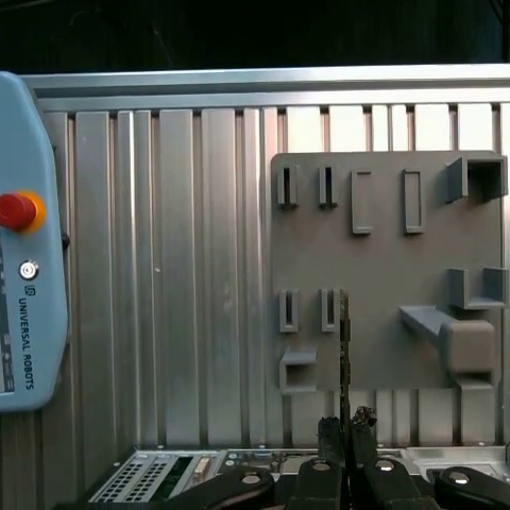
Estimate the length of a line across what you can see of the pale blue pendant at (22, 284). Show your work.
Physical size ≈ 28.4 cm
Opposite edges: (22, 81), (22, 410)
Size in pixels = 410 - 81 = 329 px
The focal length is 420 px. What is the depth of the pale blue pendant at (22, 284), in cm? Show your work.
Distance from the camera = focal length * physical size / size in pixels = 420 * 28.4 / 329 = 36.3 cm
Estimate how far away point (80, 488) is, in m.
0.390
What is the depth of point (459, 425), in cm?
39.0
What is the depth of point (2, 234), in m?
0.354
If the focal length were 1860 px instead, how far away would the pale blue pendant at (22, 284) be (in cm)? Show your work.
Distance from the camera = focal length * physical size / size in pixels = 1860 * 28.4 / 329 = 160.6 cm
